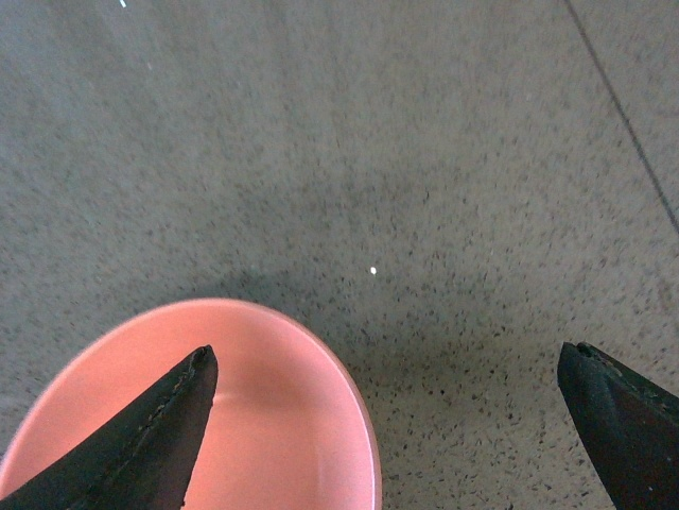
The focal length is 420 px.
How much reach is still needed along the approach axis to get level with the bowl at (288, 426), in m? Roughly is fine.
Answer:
0.06 meters
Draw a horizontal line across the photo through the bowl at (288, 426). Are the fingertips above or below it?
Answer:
above
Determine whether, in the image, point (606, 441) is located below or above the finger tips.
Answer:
below
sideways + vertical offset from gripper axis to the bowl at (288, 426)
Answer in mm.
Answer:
33 millimeters to the left, 99 millimeters down
